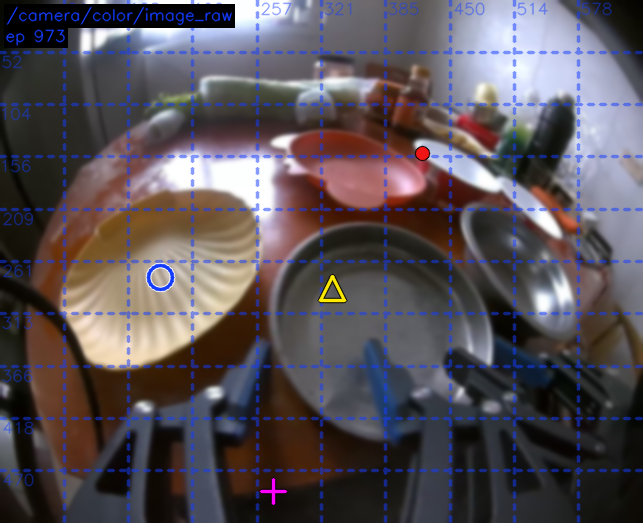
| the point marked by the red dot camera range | 8 inches |
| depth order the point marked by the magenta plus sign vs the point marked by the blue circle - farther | the point marked by the blue circle |
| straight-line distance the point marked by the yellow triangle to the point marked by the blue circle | 5 inches |
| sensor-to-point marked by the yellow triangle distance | 6 inches |
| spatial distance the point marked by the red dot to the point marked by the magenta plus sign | 11 inches |
